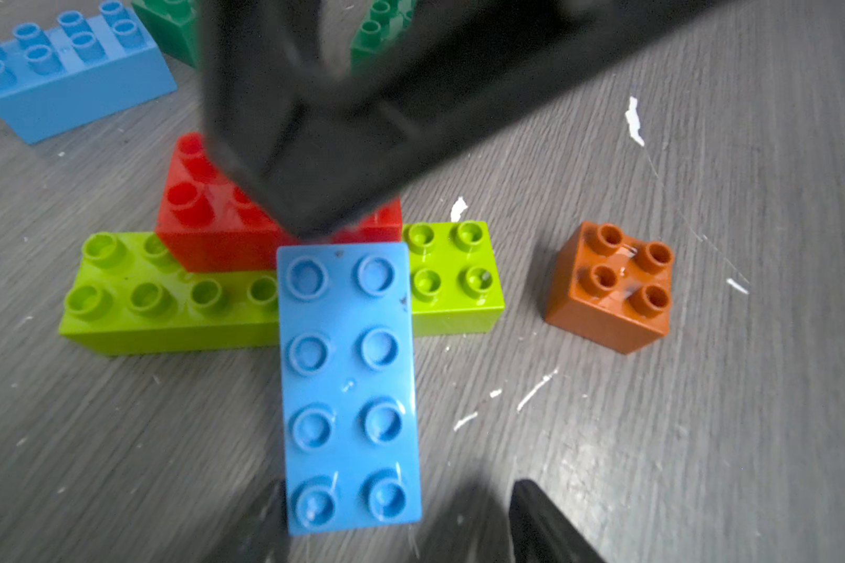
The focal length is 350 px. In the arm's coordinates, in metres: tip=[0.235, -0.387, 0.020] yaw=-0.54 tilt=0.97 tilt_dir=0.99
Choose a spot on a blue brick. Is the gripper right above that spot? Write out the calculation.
Blue brick: at (348, 387)
Going straight down, the gripper lands at: (395, 501)
Gap right in the picture: about -0.013 m
Gap up in the picture: about 0.022 m
Picture right, in the arm's axes = (cos(yaw), sin(yaw)) = (cos(-0.54), sin(-0.54)) = (0.858, -0.514)
Picture up, in the arm's axes = (-sin(yaw), cos(yaw)) = (0.514, 0.858)
Move = gap right * picture right + gap up * picture up = -0.013 * (0.858, -0.514) + 0.022 * (0.514, 0.858) = (0.000, 0.026) m
Goal = tip + move = (0.235, -0.387) + (0.000, 0.026) = (0.235, -0.361) m
Length of the move = sqrt(0.000^2 + 0.026^2) = 0.026 m
Lined up (within 0.02 m)? 0.026 >= 0.02, so no
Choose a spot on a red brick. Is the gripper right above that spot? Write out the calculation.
Red brick: at (208, 218)
Going straight down, the gripper lands at: (395, 501)
Gap right in the picture: about -0.049 m
Gap up in the picture: about 0.059 m
Picture right, in the arm's axes = (cos(yaw), sin(yaw)) = (cos(-0.54), sin(-0.54)) = (0.858, -0.514)
Picture up, in the arm's axes = (-sin(yaw), cos(yaw)) = (0.514, 0.858)
Move = gap right * picture right + gap up * picture up = -0.049 * (0.858, -0.514) + 0.059 * (0.514, 0.858) = (-0.012, 0.076) m
Goal = tip + move = (0.235, -0.387) + (-0.012, 0.076) = (0.223, -0.311) m
Length of the move = sqrt((-0.012)^2 + 0.076^2) = 0.077 m
Lined up (within 0.02 m)? 0.077 >= 0.02, so no
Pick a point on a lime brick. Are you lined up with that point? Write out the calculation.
Lime brick: at (165, 305)
Going straight down, the gripper lands at: (395, 501)
Gap right in the picture: about -0.065 m
Gap up in the picture: about 0.045 m
Picture right, in the arm's axes = (cos(yaw), sin(yaw)) = (cos(-0.54), sin(-0.54)) = (0.858, -0.514)
Picture up, in the arm's axes = (-sin(yaw), cos(yaw)) = (0.514, 0.858)
Move = gap right * picture right + gap up * picture up = -0.065 * (0.858, -0.514) + 0.045 * (0.514, 0.858) = (-0.033, 0.072) m
Goal = tip + move = (0.235, -0.387) + (-0.033, 0.072) = (0.202, -0.315) m
Length of the move = sqrt((-0.033)^2 + 0.072^2) = 0.079 m
Lined up (within 0.02 m)? 0.079 >= 0.02, so no
